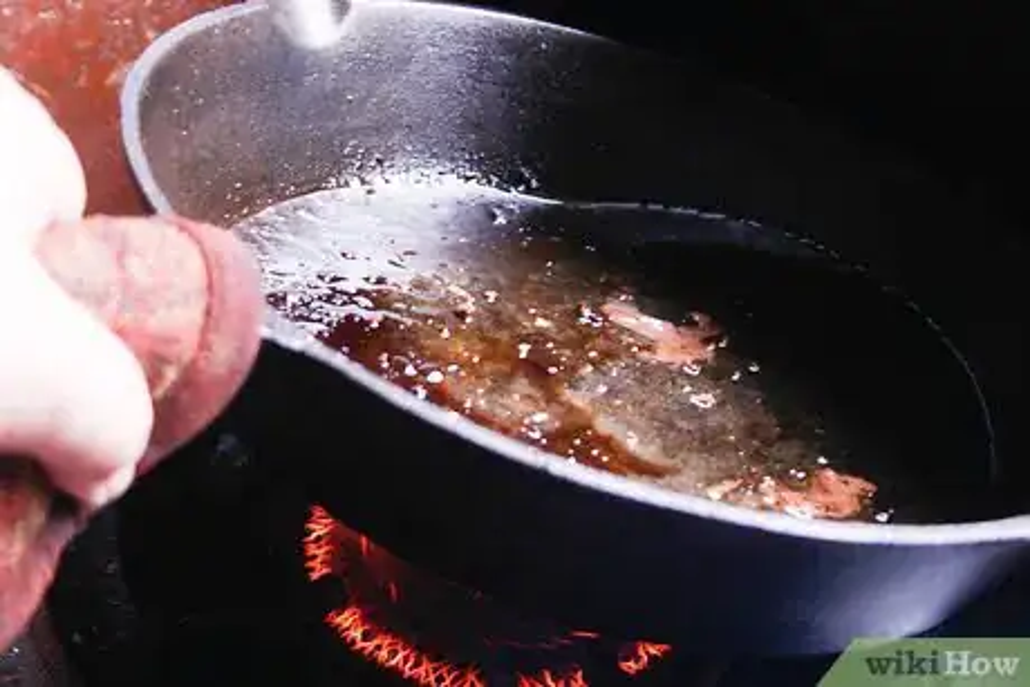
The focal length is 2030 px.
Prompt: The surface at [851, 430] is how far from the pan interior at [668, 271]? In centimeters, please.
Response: approximately 6.8 cm

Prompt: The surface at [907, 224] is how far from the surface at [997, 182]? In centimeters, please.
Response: approximately 2.7 cm

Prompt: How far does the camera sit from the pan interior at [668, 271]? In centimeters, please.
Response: approximately 51.5 cm

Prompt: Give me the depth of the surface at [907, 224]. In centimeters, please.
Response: approximately 52.1 cm

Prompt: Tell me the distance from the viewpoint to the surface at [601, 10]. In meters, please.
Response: approximately 0.552 m

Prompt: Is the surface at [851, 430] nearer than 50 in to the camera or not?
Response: yes

